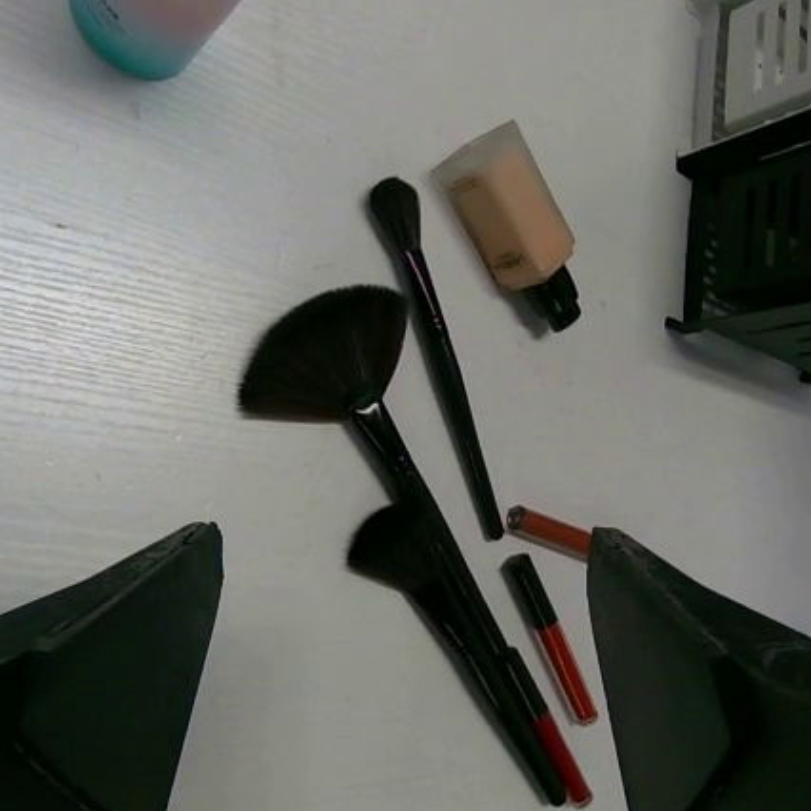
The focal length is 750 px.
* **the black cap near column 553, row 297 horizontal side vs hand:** right
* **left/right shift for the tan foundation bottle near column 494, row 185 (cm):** right: 3.3
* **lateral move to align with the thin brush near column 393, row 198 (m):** left: 0.011
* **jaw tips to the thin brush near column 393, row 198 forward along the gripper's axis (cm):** 20.7
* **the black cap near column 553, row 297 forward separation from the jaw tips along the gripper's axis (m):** 0.210
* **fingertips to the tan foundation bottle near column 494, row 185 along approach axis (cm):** 22.2
